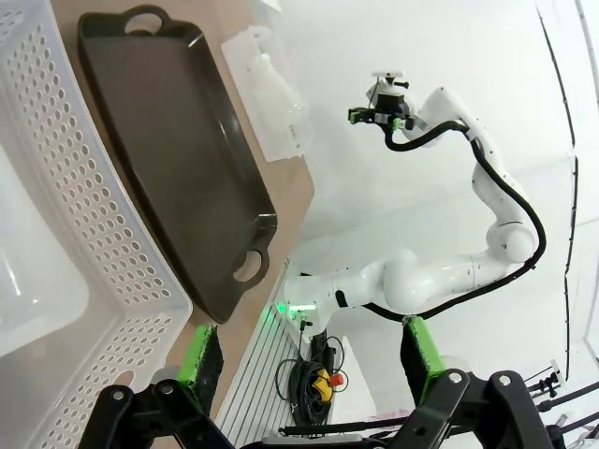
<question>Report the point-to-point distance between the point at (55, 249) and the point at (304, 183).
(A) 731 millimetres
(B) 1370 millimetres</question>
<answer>A</answer>
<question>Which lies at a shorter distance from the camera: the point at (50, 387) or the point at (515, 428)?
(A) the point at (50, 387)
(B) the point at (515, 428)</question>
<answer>B</answer>
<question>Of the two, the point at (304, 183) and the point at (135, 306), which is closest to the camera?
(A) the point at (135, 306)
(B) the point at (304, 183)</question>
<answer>A</answer>
